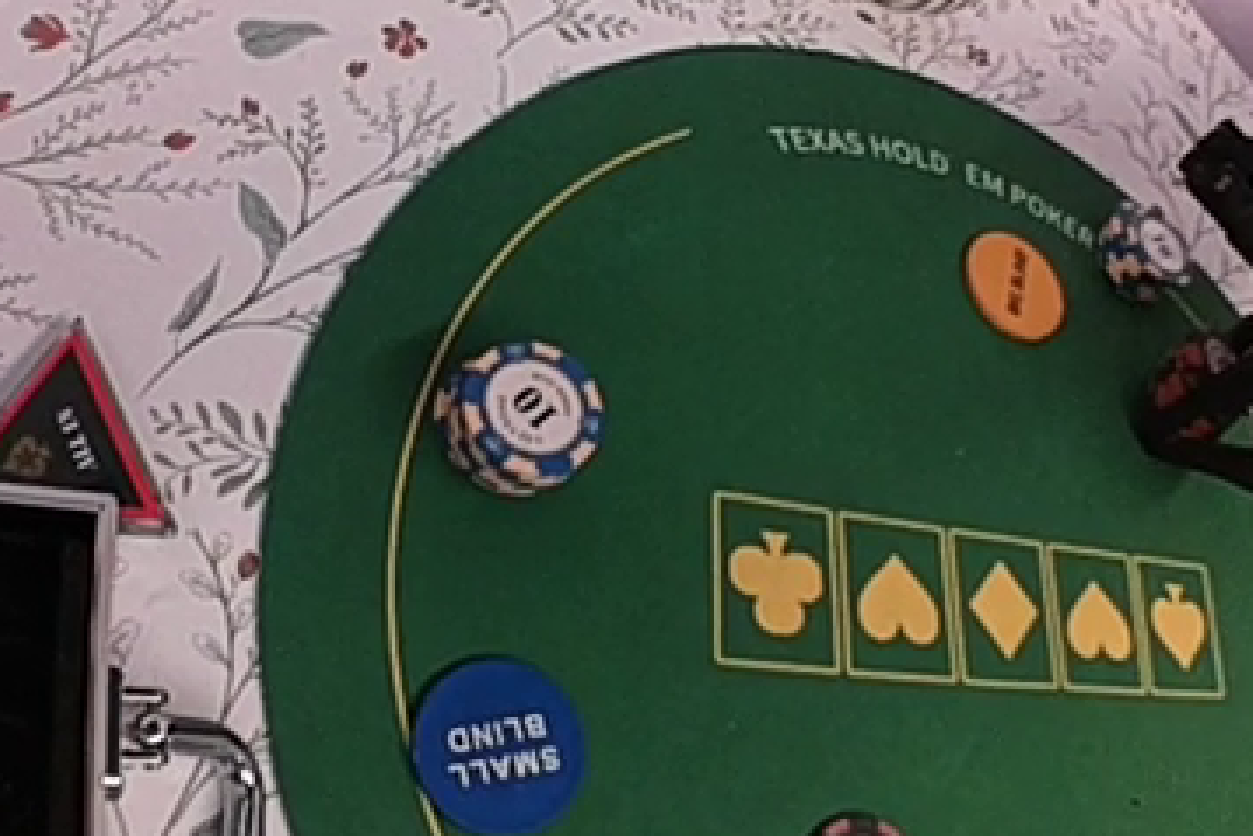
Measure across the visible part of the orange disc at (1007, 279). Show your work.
Physical size: about 4.9 cm
Edge pixels: (971, 243), (1055, 327)
Apparent size = sqrt((1055 - 971)^2 + (327 - 243)^2) = 119 px
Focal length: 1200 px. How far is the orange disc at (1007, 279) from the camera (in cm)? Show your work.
Distance from the camera = focal length * physical size / apparent size = 1200 * 4.9 / 119 = 49.4 cm
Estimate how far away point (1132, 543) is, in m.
0.445
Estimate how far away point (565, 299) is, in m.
0.382
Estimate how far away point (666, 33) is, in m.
0.456
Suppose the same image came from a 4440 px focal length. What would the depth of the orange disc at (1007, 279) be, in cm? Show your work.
Distance from the camera = focal length * physical size / apparent size = 4440 * 4.9 / 119 = 182.8 cm
